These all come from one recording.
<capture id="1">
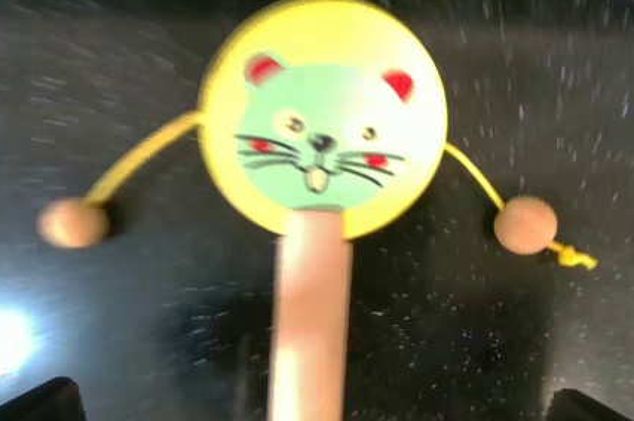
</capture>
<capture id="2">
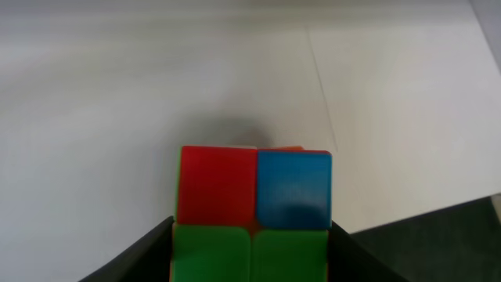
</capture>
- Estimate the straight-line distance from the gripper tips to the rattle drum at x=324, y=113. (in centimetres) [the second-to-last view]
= 5.5
